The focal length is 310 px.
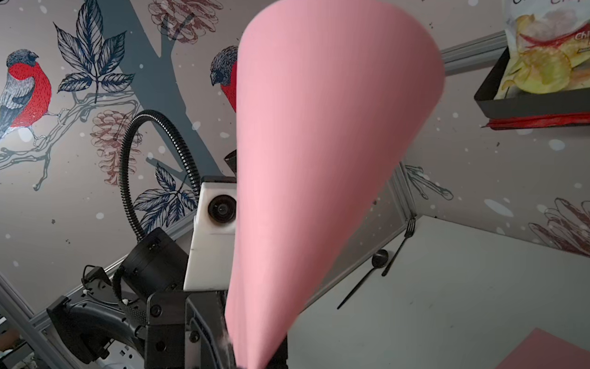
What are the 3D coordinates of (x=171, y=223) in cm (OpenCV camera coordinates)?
(-32.0, 9.5, 76.4)

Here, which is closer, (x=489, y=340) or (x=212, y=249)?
(x=212, y=249)

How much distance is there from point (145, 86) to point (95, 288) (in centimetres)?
46.9

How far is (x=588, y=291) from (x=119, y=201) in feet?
3.094

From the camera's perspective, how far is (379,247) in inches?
41.18

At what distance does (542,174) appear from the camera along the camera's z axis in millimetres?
724

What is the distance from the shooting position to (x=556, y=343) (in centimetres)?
56.9

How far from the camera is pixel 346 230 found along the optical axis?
8.2cm

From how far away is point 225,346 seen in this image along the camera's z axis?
15.8 centimetres

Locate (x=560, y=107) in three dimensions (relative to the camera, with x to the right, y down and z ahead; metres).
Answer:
(0.328, -0.089, 0.461)

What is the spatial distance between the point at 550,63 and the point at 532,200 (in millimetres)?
389

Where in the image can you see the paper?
[318, 144]

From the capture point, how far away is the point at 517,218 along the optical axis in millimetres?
808

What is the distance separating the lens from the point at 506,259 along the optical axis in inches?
29.71

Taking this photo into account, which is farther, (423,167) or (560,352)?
(423,167)

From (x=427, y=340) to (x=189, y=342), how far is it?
0.596 metres

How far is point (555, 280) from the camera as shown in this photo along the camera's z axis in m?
0.671

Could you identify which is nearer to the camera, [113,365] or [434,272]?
[113,365]
